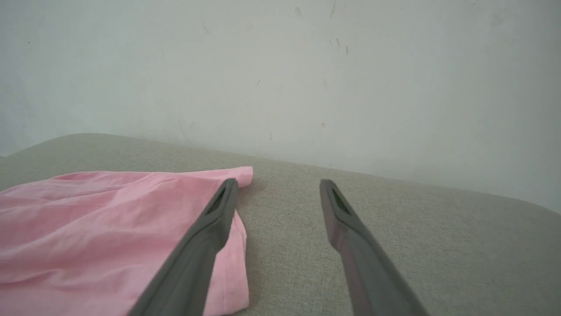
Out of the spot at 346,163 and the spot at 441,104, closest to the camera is the spot at 441,104.
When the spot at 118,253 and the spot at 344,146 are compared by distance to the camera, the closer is the spot at 118,253.
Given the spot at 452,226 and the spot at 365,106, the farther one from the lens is the spot at 365,106.
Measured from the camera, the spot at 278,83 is 0.474 m away.
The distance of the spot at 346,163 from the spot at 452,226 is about 0.269 m.
